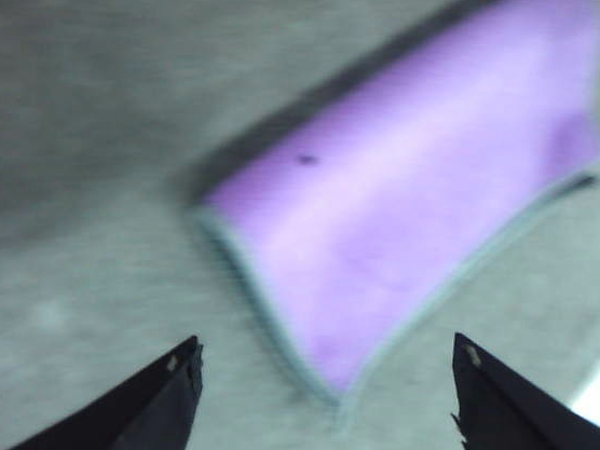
Ranking point (219,432) and point (125,229) by depth, the farther comes out as point (219,432).
Point (206,18) is at a depth of 18 cm.
Checking point (179,247) against point (475,33), the one with less depth is point (179,247).
Comparing how far point (521,104) and point (262,377) are from the camera, the nearer is point (262,377).
The 3D distance between point (179,247) and point (206,18) comes to 8 cm.
Point (521,104) lies at a distance from point (125,229) of about 20 cm.
